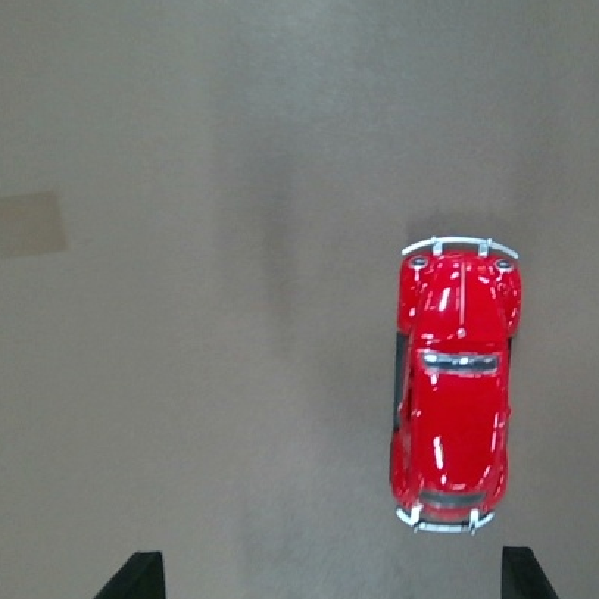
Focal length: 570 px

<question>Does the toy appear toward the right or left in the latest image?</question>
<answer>right</answer>
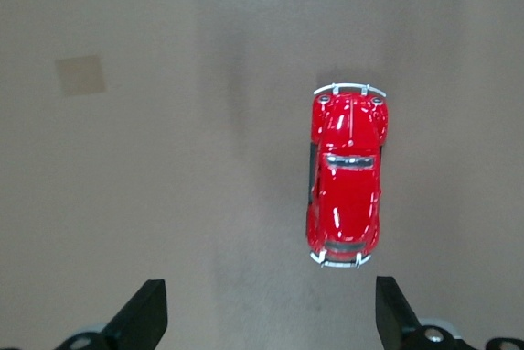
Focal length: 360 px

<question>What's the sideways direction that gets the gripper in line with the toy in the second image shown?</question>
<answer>right</answer>
